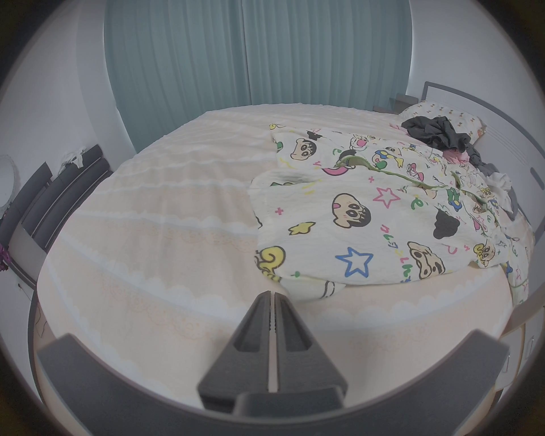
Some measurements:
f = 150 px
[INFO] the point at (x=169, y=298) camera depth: 9.4 centimeters
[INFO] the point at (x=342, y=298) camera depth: 9.0 centimeters
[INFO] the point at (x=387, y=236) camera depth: 10.9 centimeters
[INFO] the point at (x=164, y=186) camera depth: 21.5 centimeters
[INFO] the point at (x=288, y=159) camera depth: 21.4 centimeters
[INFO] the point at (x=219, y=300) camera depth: 9.6 centimeters
